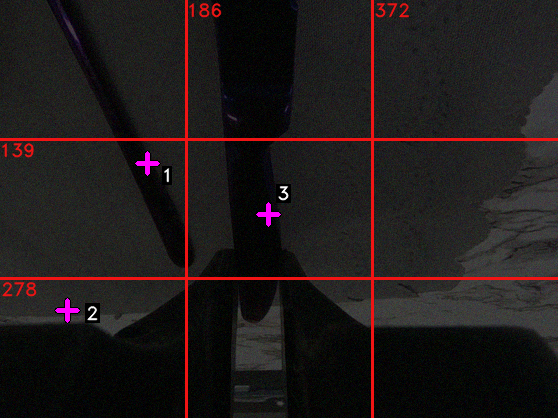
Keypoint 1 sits 13 cm from the camera.
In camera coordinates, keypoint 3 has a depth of 12 cm.
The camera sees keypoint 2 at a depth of 20 cm.
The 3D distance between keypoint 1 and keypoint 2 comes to 12 cm.
